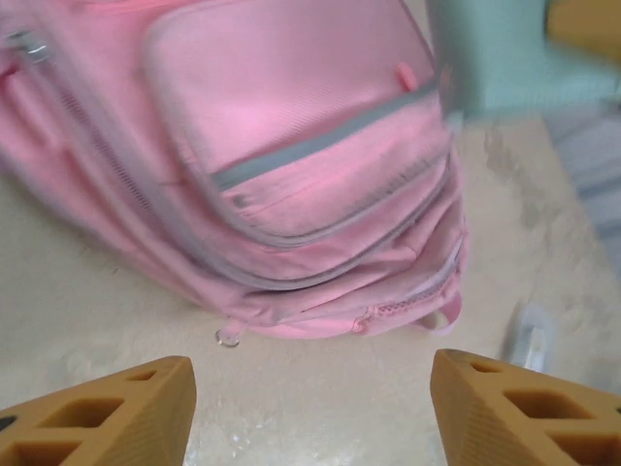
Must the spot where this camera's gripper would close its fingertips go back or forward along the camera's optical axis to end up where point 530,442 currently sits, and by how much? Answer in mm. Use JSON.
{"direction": "back", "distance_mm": 38}

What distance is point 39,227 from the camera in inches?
7.71

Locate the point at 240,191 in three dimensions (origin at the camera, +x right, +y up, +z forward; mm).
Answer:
(-34, 20, 191)

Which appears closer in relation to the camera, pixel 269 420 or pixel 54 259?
pixel 54 259

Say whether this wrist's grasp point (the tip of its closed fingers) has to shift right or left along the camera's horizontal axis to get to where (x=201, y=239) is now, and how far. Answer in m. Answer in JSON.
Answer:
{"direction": "left", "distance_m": 0.054}

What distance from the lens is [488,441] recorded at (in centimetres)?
6.6

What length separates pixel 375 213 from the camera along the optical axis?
25.1cm

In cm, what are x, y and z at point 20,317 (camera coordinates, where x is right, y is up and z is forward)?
(-13.8, -4.2, 18.0)

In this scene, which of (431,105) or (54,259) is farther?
(431,105)

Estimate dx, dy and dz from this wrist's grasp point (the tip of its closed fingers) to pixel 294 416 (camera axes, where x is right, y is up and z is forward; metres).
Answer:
(-0.008, -0.083, 0.144)

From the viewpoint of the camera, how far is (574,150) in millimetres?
659

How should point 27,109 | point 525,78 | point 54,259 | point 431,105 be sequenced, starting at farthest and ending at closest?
point 431,105
point 54,259
point 27,109
point 525,78

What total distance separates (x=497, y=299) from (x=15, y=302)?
1.334ft

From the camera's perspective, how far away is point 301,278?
0.706 feet

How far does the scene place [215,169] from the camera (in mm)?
188

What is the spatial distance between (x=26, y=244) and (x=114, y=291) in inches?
1.91

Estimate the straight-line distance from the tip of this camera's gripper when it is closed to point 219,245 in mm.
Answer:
116

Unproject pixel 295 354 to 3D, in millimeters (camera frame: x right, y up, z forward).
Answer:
(-7, -83, 252)

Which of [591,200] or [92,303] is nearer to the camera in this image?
[92,303]

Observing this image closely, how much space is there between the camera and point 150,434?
71 mm

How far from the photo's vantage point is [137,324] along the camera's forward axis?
20.6cm

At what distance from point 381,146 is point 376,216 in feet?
0.150

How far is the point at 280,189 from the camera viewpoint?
0.668 ft

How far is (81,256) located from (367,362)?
20.2 cm

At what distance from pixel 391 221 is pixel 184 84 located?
155mm

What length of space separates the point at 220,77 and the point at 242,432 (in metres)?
0.198

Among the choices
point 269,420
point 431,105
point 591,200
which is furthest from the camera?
point 591,200
